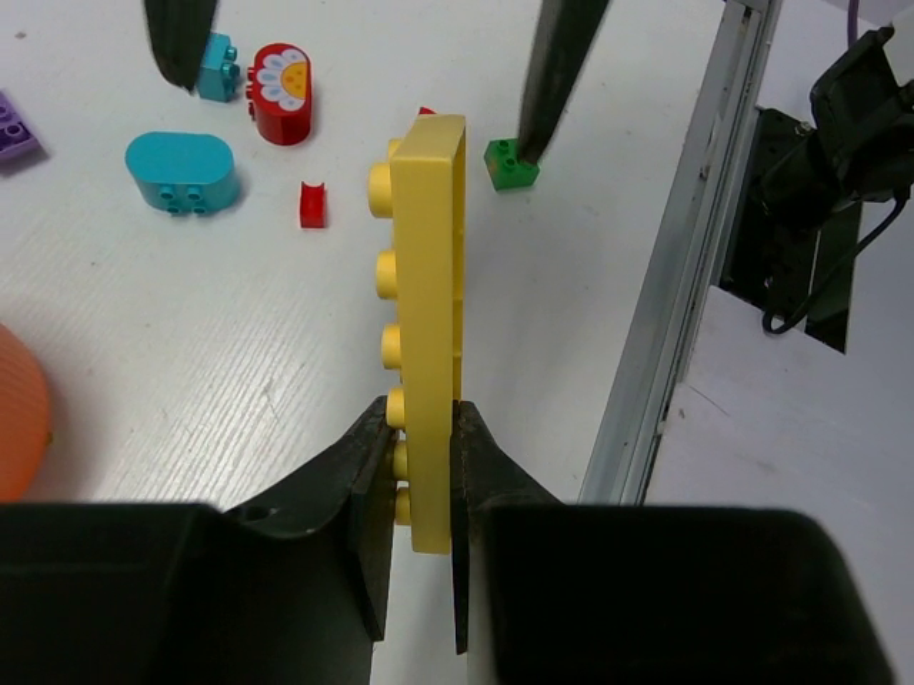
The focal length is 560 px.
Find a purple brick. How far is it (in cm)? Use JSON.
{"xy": [26, 141], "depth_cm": 34.6}
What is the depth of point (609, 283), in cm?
42.2
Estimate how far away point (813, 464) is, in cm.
40.4
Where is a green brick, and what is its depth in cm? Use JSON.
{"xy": [509, 174], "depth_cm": 41.5}
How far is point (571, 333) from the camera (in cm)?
40.2
